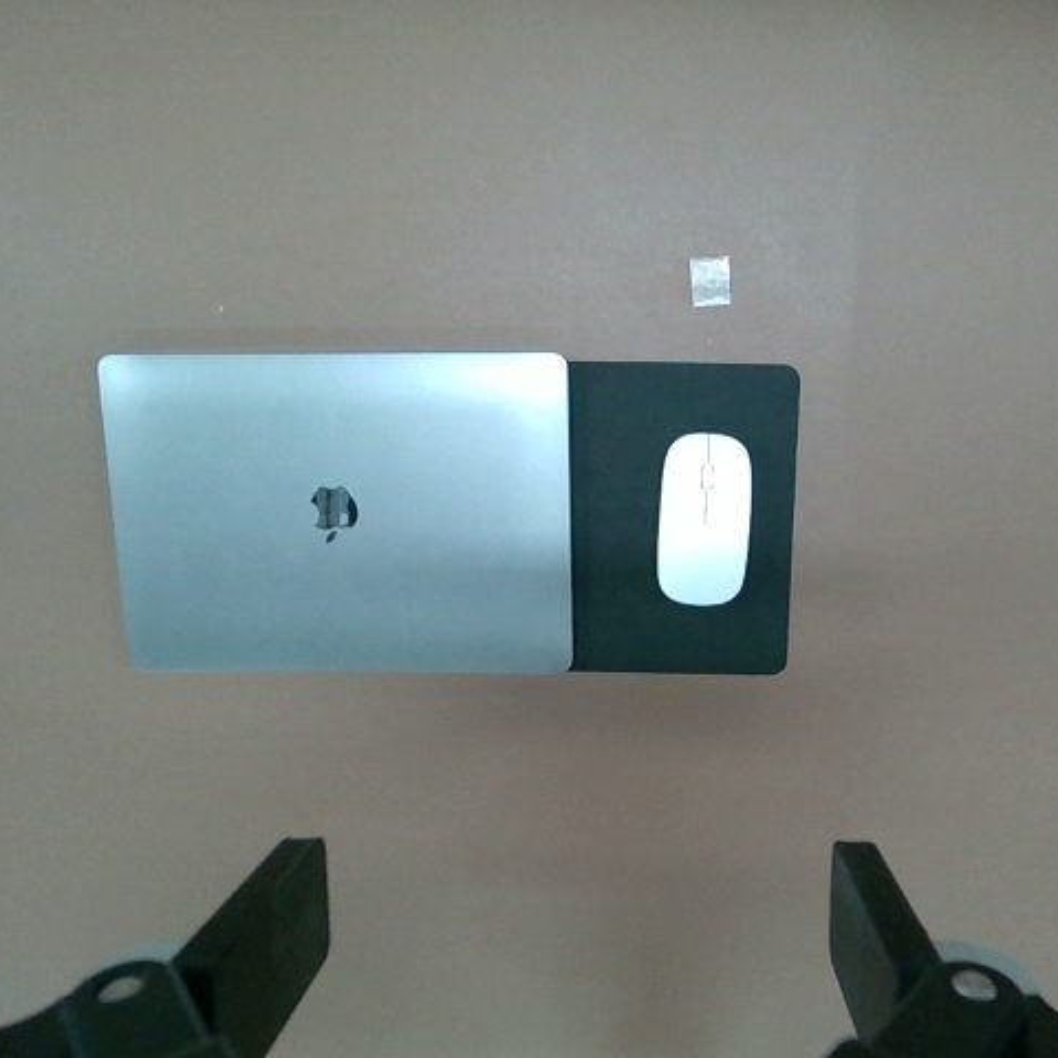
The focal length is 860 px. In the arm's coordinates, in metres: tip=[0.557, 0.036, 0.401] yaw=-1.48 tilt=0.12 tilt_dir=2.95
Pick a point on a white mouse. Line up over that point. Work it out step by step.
White mouse: at (704, 508)
Where the gripper would land: (639, 510)
Error right in the image ≈ 0.042 m
Error up in the image ≈ 0.001 m
Image right, in the arm's axes = (cos(yaw), sin(yaw)) = (cos(-1.48), sin(-1.48)) = (0.091, -0.996)
Image up, in the arm's axes = (-sin(yaw), cos(yaw)) = (0.996, 0.091)
Move = error right · image right + error up · image up = 0.042 · (0.091, -0.996) + 0.001 · (0.996, 0.091) = (0.005, -0.042) m
Target = tip + move = (0.557, 0.036) + (0.005, -0.042) = (0.562, -0.006) m
Length of the move = √(0.005² + (-0.042)²) = 0.042 m
Already lined up (within 0.02 m)? 0.042 ≥ 0.02, so no
